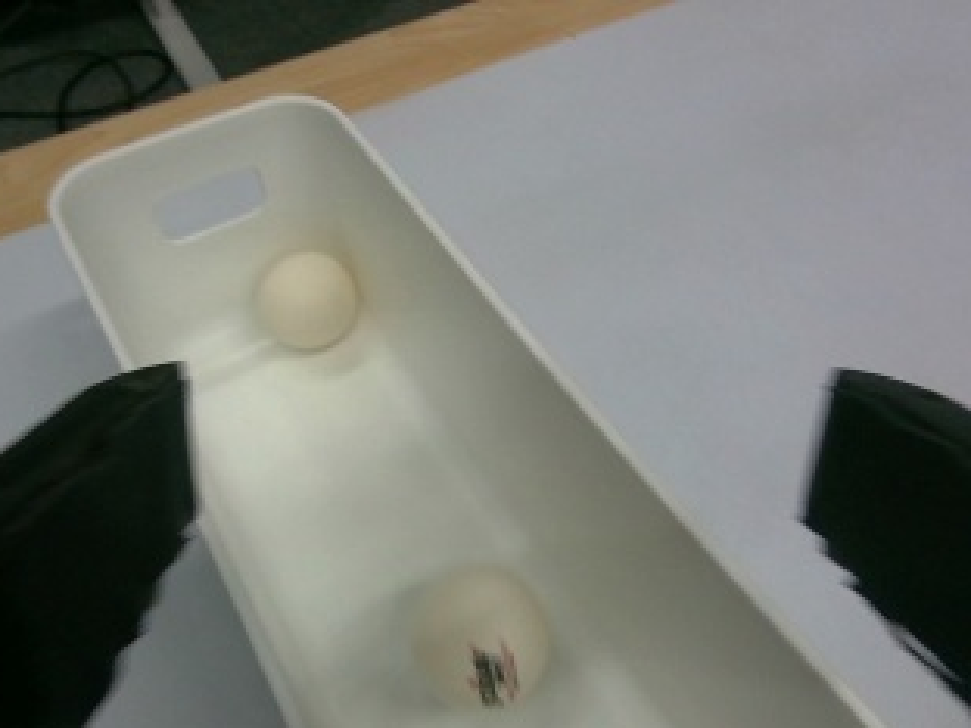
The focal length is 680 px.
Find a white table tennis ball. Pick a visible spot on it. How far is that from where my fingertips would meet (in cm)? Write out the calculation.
Where the fingertips would meet: at (496, 418), depth ≈ 11.4 cm
White table tennis ball: at (309, 287), depth ≈ 26.8 cm
Forward = object depth − fingertip depth = 26.8 − 11.4 = 15.4 cm
Right of the fingertips ≈ -6.1 cm
Down from the fingertips ≈ -4.2 cm
Distance = √(forward² + right² + down²) = √(15.4² + (-6.1)² + (-4.2)²) = 17.1 cm
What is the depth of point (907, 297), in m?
0.314
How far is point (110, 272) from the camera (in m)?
0.236
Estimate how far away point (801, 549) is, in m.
0.247
